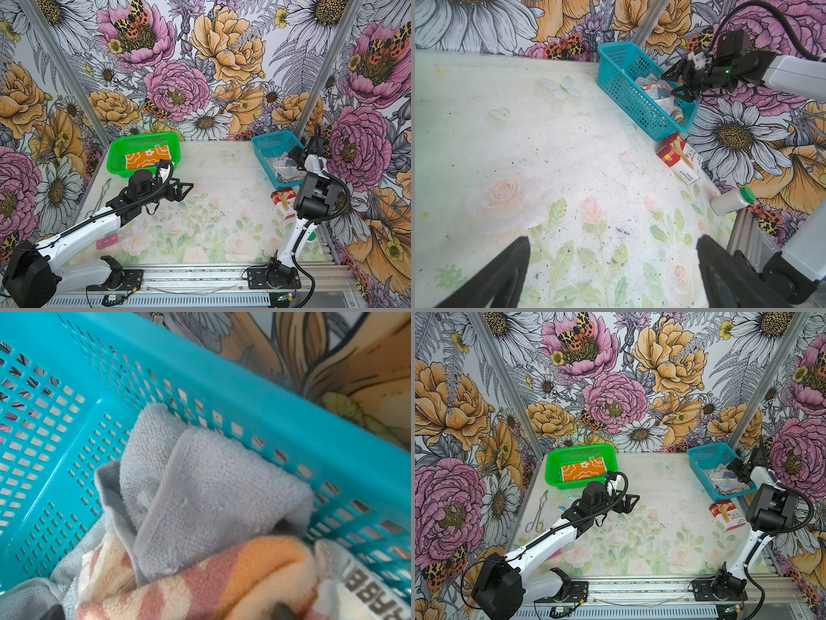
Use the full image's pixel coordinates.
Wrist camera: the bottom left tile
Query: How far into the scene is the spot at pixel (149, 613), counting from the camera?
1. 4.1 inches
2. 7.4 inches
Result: 1
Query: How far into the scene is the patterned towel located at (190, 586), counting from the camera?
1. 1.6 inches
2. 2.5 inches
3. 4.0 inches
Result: 3
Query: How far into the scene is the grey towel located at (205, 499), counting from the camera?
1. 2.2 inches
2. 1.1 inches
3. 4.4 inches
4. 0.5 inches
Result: 3
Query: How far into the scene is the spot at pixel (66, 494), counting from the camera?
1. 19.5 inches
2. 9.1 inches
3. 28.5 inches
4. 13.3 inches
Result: 2
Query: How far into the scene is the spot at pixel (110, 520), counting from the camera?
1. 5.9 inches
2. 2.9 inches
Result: 1
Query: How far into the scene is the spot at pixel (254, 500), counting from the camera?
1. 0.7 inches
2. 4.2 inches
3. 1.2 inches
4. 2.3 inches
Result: 2
